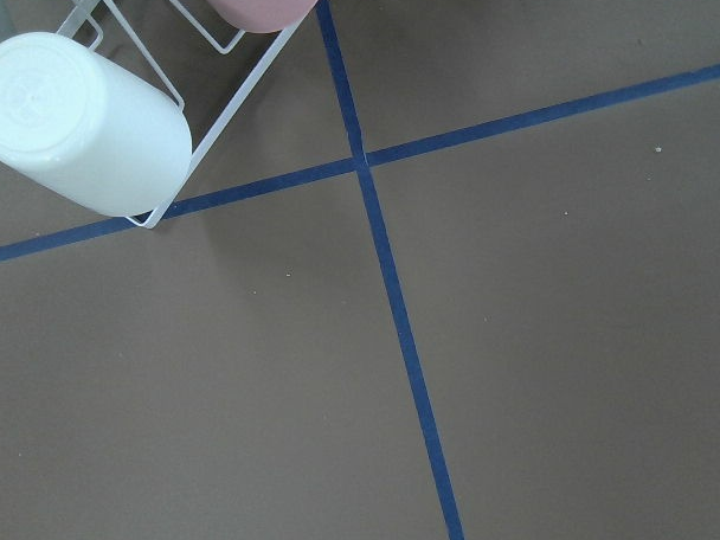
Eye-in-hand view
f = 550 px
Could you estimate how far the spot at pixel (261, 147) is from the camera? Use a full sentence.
The photo places the spot at pixel (261, 147) at a depth of 379 millimeters.
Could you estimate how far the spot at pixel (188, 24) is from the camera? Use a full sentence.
The photo places the spot at pixel (188, 24) at a depth of 382 millimeters.
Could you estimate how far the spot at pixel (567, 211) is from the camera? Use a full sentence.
The photo places the spot at pixel (567, 211) at a depth of 371 millimeters.
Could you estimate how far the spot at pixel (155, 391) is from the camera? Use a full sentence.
The photo places the spot at pixel (155, 391) at a depth of 374 millimeters.
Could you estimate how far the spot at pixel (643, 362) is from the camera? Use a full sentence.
The photo places the spot at pixel (643, 362) at a depth of 366 millimeters.
